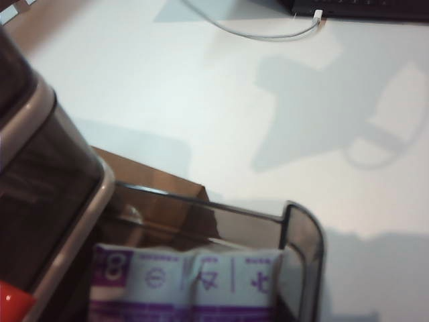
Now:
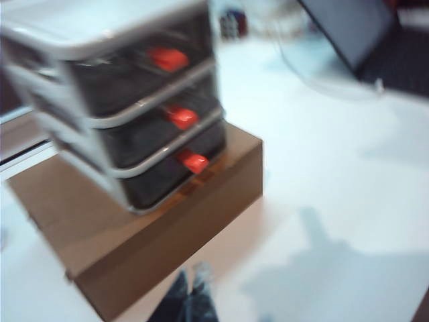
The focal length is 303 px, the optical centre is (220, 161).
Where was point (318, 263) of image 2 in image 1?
out of view
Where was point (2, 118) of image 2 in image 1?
out of view
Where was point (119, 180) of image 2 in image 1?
out of view
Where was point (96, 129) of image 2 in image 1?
out of view
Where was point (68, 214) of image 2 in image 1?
out of view
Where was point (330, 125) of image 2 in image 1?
[273, 89]
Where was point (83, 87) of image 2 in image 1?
out of view
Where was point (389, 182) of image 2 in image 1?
[378, 163]
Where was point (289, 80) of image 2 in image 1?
[199, 30]
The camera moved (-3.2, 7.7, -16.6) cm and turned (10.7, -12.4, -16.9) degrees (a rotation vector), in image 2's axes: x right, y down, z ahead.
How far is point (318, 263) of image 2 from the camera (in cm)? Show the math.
Same point in image 1: out of view, so can't triangulate
Depth: about 33.2 cm
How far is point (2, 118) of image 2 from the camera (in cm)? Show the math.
Same point in image 1: out of view, so can't triangulate
Depth: about 60.1 cm
